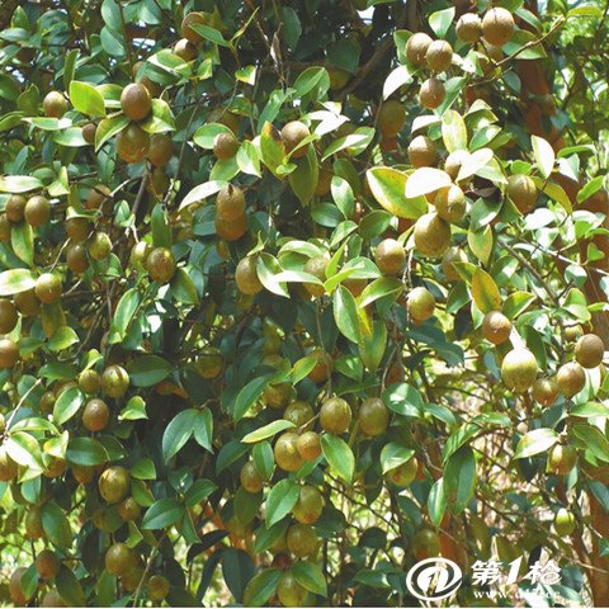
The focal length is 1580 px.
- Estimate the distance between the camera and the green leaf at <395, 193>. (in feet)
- I'd say 3.9 feet.
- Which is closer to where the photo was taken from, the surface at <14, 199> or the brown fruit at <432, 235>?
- Looks like the brown fruit at <432, 235>.
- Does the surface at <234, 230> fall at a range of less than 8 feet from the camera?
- Yes
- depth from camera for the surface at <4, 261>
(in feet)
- I'd estimate 4.5 feet.
